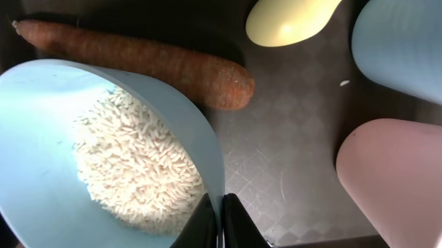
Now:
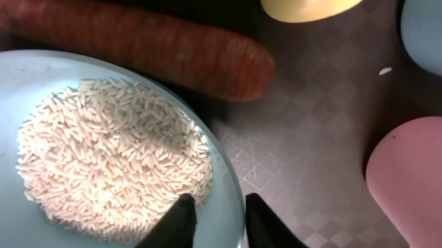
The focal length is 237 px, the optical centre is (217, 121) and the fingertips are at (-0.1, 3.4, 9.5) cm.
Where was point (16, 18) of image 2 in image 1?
[66, 51]
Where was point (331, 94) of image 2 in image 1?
[304, 102]
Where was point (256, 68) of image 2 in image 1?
[240, 88]
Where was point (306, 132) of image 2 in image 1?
[286, 132]
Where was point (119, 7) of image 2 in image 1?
[140, 43]
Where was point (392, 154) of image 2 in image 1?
[354, 149]
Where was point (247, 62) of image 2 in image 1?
[233, 84]
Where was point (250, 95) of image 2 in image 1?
[236, 106]
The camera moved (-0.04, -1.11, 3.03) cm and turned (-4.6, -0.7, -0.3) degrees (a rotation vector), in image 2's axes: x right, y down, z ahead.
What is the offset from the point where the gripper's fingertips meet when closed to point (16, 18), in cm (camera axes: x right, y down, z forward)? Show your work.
In image 1: (66, 51)
Lens distortion: small
Corrected for the turn = (66, 51) rotated by (4.6, 0.7, 0.3) degrees = (66, 30)
Disparity in x = 66 - 16 = 50 px
Pixels from centre = 66 - 217 = -151 px
Depth = (focal length × move right - pixels from centre × move ahead) / disparity = (237 × (-0.04) - (-151) × 3.03) / 50 = (-9.48 - (-457.53)) / 50 = 448.05 / 50 = 9.0 cm
Right of the camera = (x - centre x) × depth / focal length = (16 - 217) × 9.0 / 237 = -7.6 cm
Down from the camera = (y - centre y) × depth / focal length = (18 - 121) × 9.0 / 237 = -3.9 cm
From the fingertips = (right, down, depth) - fingertips = (-7.6, -3.9, 9.0) - (-0.1, 3.4, 9.5) = (-7.5, -7.3, -0.5) cm
Between the fingers? no
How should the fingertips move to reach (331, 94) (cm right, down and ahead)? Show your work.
In image 1: (304, 102)
Lens distortion: small
Corrected for the turn = (304, 102) rotated by (4.6, 0.7, 0.3) degrees = (308, 83)
Disparity in x = 308 - 331 = -23 px
Pixels from centre = 308 - 217 = 91 px
Depth = (focal length × move right - pixels from centre × move ahead) / disparity = (237 × (-0.04) - 91 × 3.03) / (-23) = (-9.48 - 275.73) / (-23) = -285.21 / (-23) = 12.4 cm
Right of the camera = (x - centre x) × depth / focal length = (331 - 217) × 12.4 / 237 = 6.0 cm
Down from the camera = (y - centre y) × depth / focal length = (94 - 121) × 12.4 / 237 = -1.4 cm
From the fingertips = (right, down, depth) - fingertips = (6.0, -1.4, 12.4) - (-0.1, 3.4, 9.5) = (6.1, -4.8, 2.9) cm
Between the fingers? no
